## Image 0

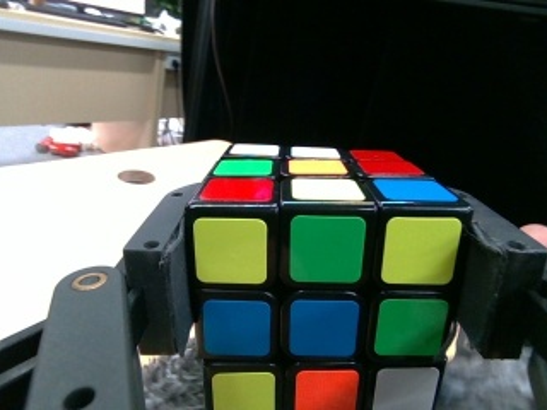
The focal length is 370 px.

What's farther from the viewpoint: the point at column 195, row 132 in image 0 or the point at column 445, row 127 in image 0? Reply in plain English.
Comparing the point at column 445, row 127 in image 0 and the point at column 195, row 132 in image 0, the more distant object is the point at column 195, row 132 in image 0.
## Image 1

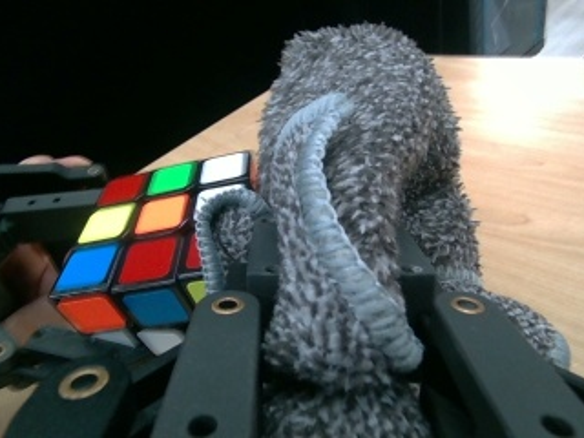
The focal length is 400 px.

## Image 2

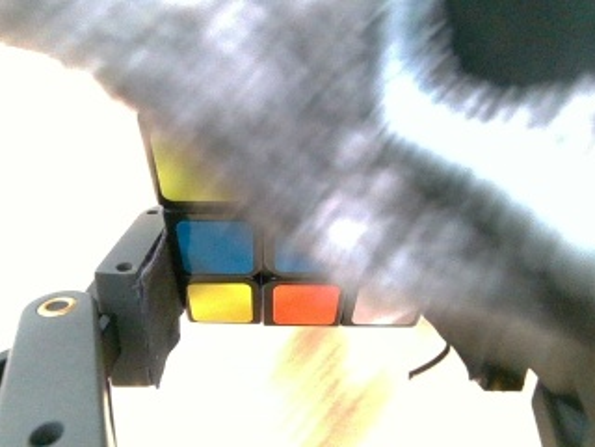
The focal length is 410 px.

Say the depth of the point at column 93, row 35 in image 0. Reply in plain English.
By my estimate, the point at column 93, row 35 in image 0 is 151.1 centimeters from the camera.
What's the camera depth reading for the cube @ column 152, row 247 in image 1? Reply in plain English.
Relative to the camera, the cube @ column 152, row 247 in image 1 sits at a depth of 13.2 centimeters.
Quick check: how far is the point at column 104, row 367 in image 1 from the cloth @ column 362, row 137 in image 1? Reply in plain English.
The estimated distance from the cloth @ column 362, row 137 in image 1 to the point at column 104, row 367 in image 1 is 6.5 centimeters.
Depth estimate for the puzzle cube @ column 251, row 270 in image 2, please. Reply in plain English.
The distance from the camera to the puzzle cube @ column 251, row 270 in image 2 is 8.6 centimeters.
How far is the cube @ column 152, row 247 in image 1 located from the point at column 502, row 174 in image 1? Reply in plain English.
The point at column 502, row 174 in image 1 lies at a distance from the cube @ column 152, row 247 in image 1 of about 26.5 centimeters.
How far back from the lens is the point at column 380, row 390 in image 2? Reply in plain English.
The z-distance from the camera to the point at column 380, row 390 in image 2 is 14.2 centimeters.
